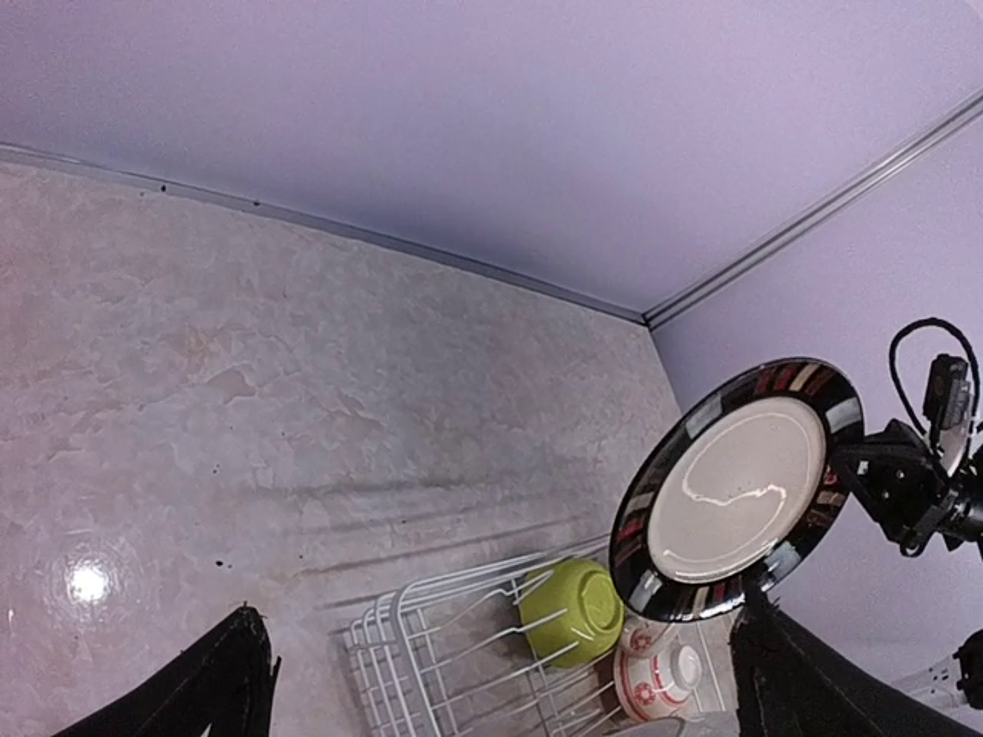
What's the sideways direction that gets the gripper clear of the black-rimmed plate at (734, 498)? Left
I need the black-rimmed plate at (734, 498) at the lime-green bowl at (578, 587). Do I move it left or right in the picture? Left
